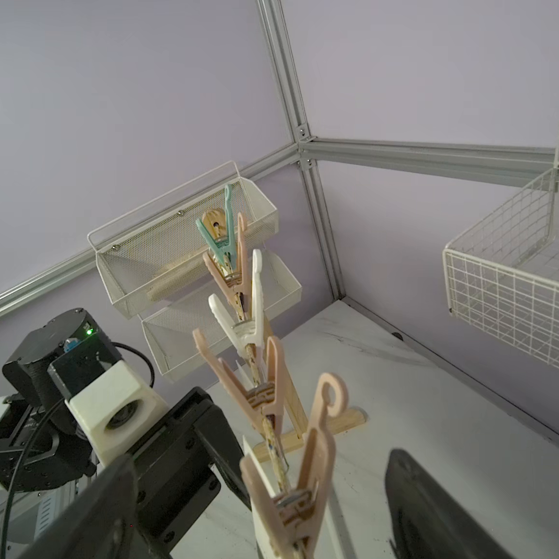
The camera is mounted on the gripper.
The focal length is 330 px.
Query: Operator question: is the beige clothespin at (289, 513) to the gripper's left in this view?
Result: No.
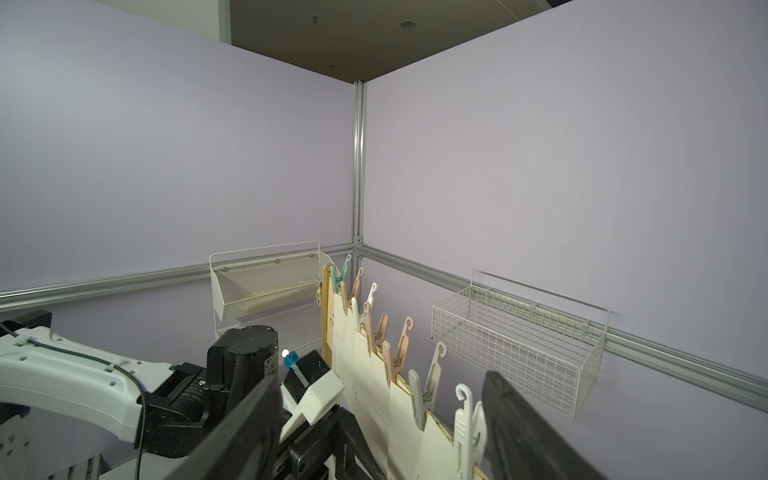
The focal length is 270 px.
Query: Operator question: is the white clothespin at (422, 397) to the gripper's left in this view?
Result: No.
